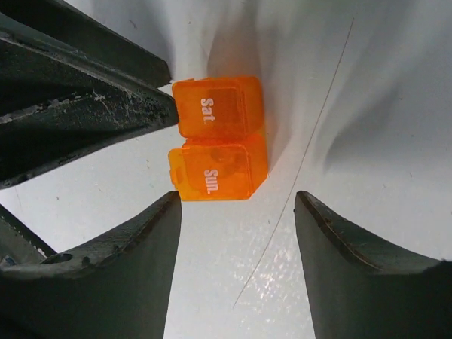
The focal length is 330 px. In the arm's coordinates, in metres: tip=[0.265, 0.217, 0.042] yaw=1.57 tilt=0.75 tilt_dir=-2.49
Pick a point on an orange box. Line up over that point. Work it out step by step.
Orange box: at (219, 102)
Where the gripper would land: (242, 193)
Gap right in the picture ≈ -0.012 m
Gap up in the picture ≈ 0.042 m
Picture right, in the arm's axes = (cos(yaw), sin(yaw)) = (cos(1.57), sin(1.57)) = (0.001, 1.000)
Picture up, in the arm's axes = (-sin(yaw), cos(yaw)) = (-1.000, 0.001)
Move = gap right × picture right + gap up × picture up = -0.012 × (0.001, 1.000) + 0.042 × (-1.000, 0.001) = (-0.042, -0.012) m
New position = tip + move = (0.265, 0.217) + (-0.042, -0.012) = (0.223, 0.205) m
Length of the move = √((-0.042)² + (-0.012)²) = 0.044 m
Lined up already (within 0.02 m)? 0.044 ≥ 0.02, so no
